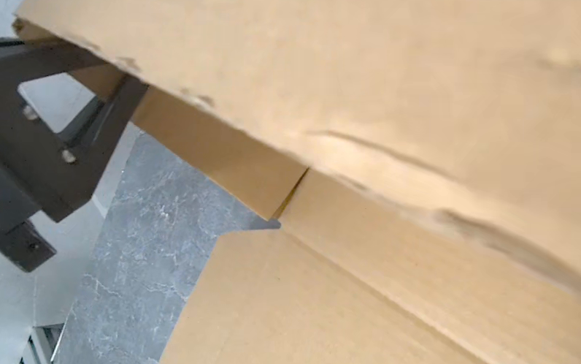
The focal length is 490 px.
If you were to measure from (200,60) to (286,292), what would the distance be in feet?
0.72

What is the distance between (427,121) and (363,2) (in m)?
0.04

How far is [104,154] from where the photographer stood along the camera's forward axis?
27.0 centimetres

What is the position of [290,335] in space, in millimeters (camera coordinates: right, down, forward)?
(1, 92, 313)

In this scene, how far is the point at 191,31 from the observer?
0.14 meters

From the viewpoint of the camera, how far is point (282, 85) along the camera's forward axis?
104 millimetres

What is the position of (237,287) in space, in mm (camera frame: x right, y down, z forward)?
(-35, 74, 378)

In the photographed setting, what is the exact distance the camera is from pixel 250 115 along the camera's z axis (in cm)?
10.6

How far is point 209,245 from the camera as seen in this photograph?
1.433ft

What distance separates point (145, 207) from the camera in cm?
55.7

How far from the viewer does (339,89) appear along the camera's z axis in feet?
0.30

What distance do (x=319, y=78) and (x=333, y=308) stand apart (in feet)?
0.70

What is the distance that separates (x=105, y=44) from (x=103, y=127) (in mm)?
95

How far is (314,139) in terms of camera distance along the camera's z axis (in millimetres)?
88

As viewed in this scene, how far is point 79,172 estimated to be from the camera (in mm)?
263

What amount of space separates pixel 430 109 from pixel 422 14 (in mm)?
21

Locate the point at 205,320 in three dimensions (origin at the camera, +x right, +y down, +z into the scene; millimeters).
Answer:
(-62, 102, 402)
